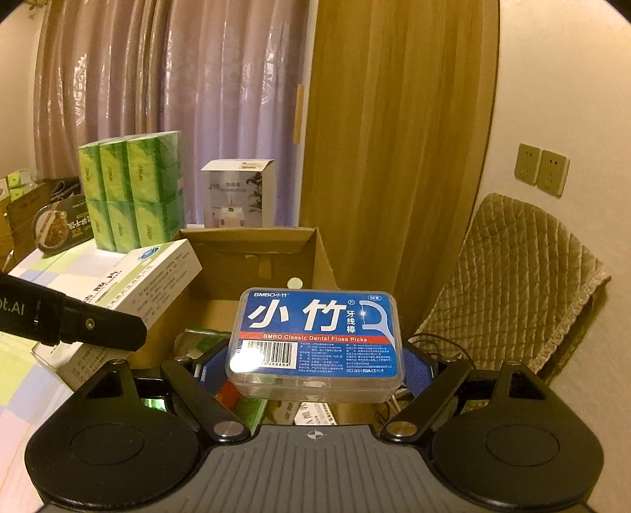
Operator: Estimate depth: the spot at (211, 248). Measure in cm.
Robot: Looks like 42.8 centimetres.
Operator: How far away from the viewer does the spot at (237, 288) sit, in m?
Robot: Around 0.470 metres.
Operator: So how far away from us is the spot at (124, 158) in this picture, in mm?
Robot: It's roughly 471 millimetres from the lens.
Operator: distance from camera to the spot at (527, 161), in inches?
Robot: The camera is 20.7 inches from the spot at (527, 161).
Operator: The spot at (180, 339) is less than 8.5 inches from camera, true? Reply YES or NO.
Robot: NO
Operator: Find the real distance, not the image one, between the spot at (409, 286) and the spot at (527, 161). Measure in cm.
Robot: Straight line: 52.4 centimetres.
